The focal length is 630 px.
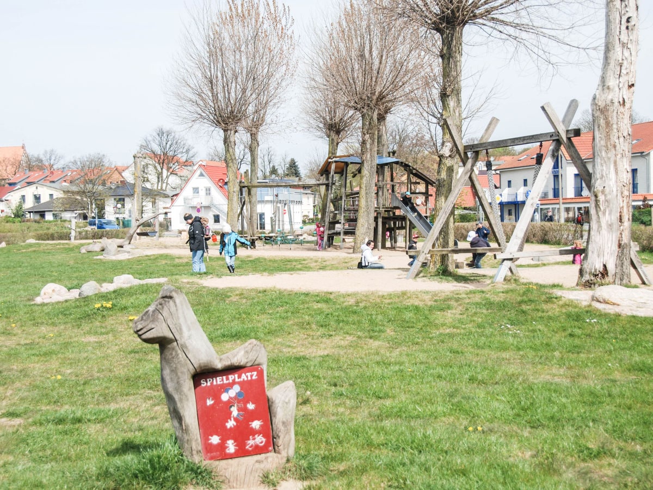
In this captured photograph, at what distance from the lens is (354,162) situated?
2684 cm

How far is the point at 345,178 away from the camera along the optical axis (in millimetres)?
26984

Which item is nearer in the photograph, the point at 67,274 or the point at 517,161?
the point at 67,274

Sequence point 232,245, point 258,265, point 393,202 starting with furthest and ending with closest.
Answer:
point 393,202 → point 258,265 → point 232,245

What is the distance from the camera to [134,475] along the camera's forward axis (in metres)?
3.70

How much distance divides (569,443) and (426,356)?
3.15 meters

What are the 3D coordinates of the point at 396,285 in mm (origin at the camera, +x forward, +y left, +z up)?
(12172, -1359, -782)

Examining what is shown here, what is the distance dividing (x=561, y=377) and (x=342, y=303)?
16.3 feet

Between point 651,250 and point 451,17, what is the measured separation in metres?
15.2

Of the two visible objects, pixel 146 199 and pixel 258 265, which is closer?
pixel 258 265

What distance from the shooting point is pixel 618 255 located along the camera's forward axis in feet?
34.1

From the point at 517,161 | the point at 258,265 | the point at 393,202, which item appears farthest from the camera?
the point at 517,161

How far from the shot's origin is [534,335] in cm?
819

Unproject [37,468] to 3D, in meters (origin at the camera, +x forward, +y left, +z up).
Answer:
(4.17, 1.91, -1.48)

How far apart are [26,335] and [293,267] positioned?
10231 millimetres

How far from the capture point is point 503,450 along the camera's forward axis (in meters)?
4.19

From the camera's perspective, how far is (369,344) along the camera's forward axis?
27.3ft

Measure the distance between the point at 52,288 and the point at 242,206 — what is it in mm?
16107

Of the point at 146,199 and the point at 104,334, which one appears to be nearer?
the point at 104,334

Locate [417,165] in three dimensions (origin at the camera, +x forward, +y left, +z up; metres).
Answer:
(49.38, -7.13, 6.20)

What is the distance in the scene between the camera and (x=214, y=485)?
3.67m

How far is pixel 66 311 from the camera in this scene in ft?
36.7

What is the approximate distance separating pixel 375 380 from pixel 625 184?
6.45m
